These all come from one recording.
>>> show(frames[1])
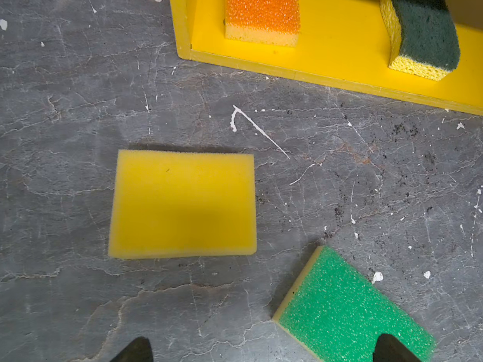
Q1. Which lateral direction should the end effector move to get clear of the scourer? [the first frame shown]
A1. left

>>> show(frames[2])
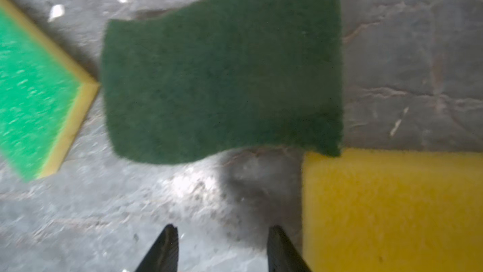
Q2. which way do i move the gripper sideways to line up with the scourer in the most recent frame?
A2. left

